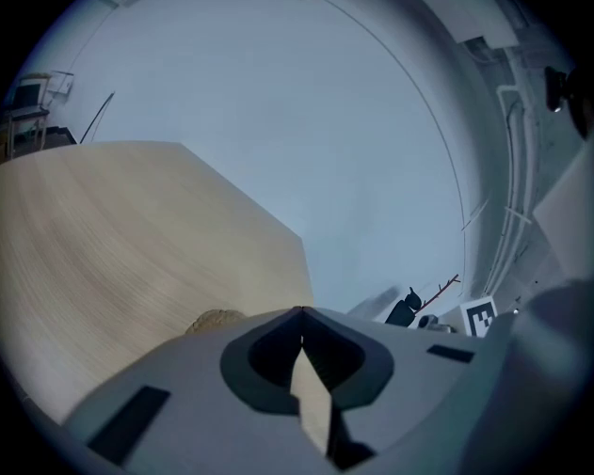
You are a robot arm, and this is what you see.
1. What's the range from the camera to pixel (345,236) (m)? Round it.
Looks like 1.00 meters.
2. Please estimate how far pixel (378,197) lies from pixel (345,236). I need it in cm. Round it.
Straight line: 36 centimeters.
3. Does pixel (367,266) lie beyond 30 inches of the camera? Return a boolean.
True
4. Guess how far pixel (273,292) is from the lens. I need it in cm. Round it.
Its depth is about 40 centimeters.
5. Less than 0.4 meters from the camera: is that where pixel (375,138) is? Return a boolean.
False
